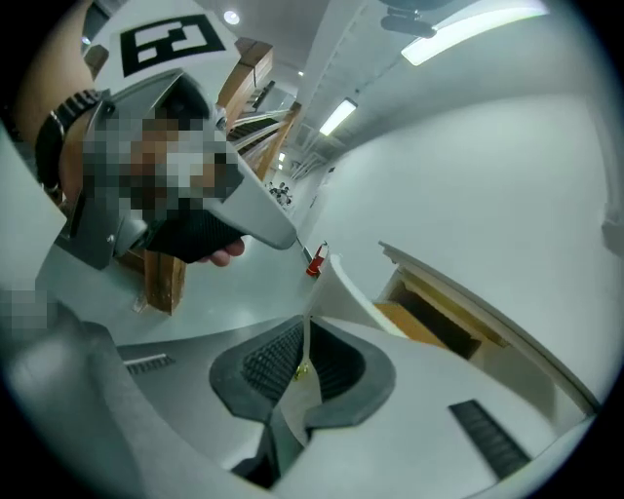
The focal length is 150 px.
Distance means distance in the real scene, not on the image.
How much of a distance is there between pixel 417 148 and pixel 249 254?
2.374 metres

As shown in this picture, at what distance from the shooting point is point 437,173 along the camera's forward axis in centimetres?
84.5

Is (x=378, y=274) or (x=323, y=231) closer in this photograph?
(x=378, y=274)

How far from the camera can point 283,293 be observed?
1.582 m

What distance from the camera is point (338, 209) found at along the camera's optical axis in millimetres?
2219

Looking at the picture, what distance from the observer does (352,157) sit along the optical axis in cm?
248.3

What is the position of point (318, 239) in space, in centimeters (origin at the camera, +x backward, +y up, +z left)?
(-253.1, 11.9, -11.8)

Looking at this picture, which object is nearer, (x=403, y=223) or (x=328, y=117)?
(x=403, y=223)

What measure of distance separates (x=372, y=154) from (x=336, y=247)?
1.457 meters

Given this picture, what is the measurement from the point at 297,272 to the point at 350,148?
2756 millimetres

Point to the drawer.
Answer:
(350, 288)

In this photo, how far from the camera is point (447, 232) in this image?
0.693 metres

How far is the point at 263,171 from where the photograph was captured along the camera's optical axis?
91.37 inches

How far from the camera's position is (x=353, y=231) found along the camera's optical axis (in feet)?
5.400

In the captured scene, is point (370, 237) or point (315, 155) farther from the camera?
point (315, 155)

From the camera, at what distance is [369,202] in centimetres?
156.2

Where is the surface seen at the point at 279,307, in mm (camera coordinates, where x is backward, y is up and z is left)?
(-1381, -612, 320)

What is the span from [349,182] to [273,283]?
1885mm
